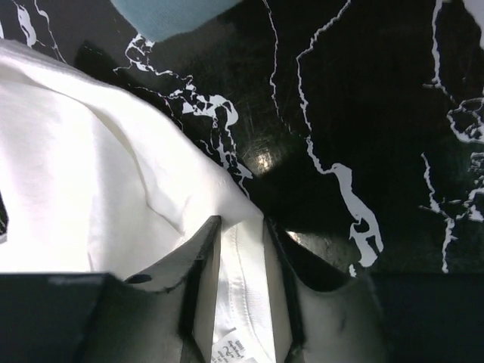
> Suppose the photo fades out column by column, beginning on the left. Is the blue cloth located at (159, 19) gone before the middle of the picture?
Yes
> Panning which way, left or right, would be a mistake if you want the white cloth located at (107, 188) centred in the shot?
Right
